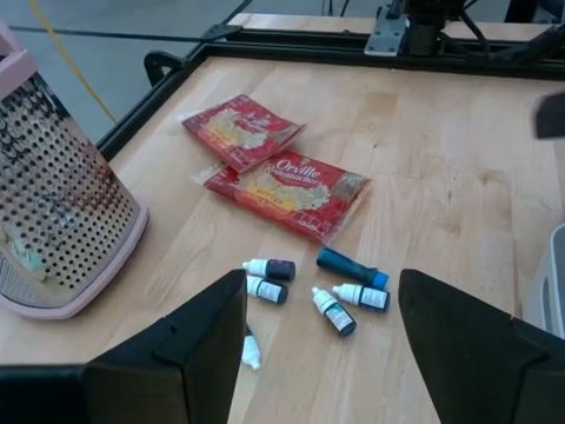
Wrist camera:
Query: I'm trying to figure out which is farther from the gripper's fingertips, the perforated shiny metal grater or the red snack packet located at column 238, row 127. Which is it?
(1) the red snack packet
(2) the perforated shiny metal grater
Result: 1
Query: When the perforated shiny metal grater is moved to the red popcorn packet located at column 298, row 190, does it go right or left in the photo?
(1) left
(2) right
Result: 2
Query: Choose farther or closer: relative to the camera, which way must the perforated shiny metal grater move to reach the red popcorn packet located at column 298, row 190?
(1) closer
(2) farther
Result: 2
